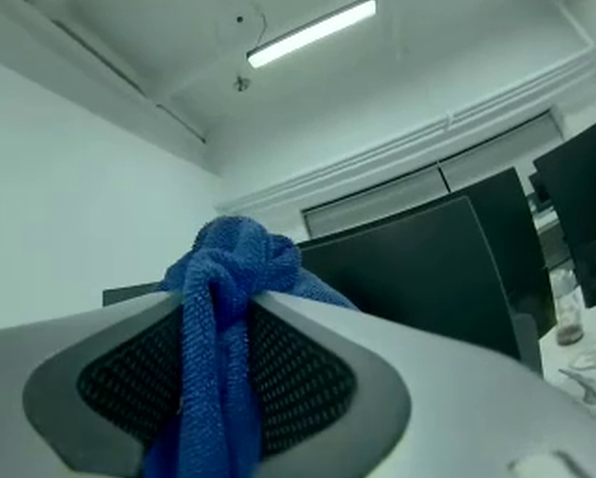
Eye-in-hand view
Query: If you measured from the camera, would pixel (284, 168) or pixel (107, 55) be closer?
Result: pixel (107, 55)
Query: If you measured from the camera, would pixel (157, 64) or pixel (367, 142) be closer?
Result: pixel (157, 64)
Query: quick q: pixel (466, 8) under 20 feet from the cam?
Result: yes
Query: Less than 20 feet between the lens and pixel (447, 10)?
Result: yes
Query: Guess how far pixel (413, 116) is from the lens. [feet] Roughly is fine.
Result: about 10 feet
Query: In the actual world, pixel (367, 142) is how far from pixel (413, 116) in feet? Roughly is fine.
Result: about 2 feet
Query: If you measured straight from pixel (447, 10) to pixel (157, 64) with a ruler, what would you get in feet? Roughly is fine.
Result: about 11 feet
